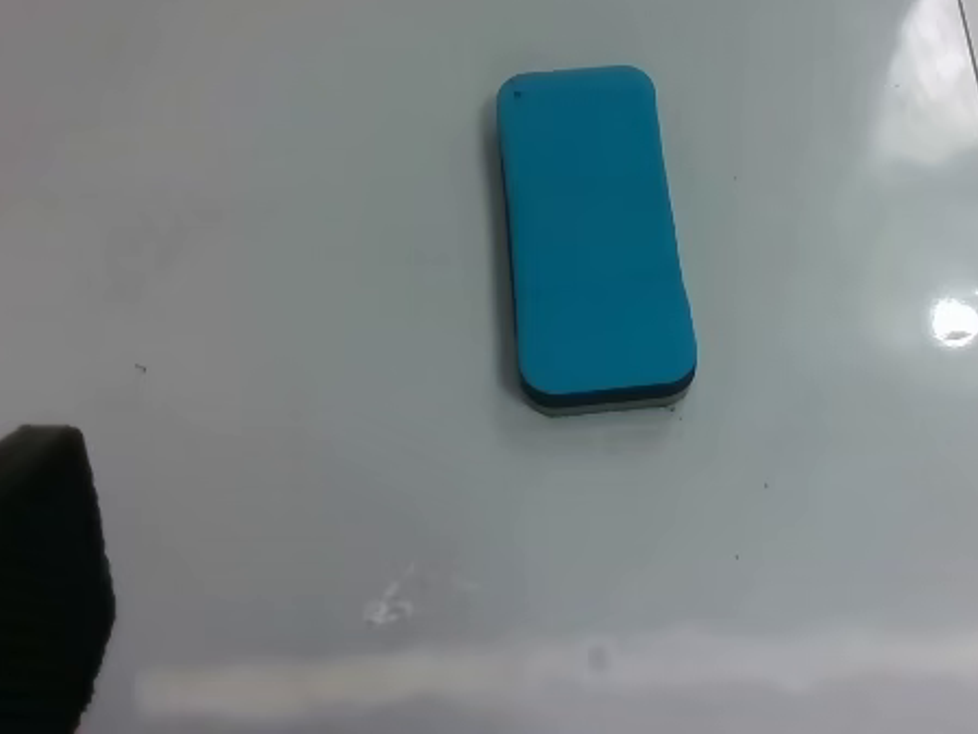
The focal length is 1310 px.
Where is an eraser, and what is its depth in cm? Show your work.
Pixel: (595, 236)
Opposite edges: (508, 247), (675, 231)
Size in pixels = √((675 - 508)² + (247 - 231)²) = 168 px
Actual size ≈ 5.5 cm
Depth = focal length × actual size / size in pixels = 1310 × 5.5 / 168 = 42.9 cm
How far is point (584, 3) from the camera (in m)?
0.486
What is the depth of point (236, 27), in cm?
47.3
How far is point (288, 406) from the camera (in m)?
0.392
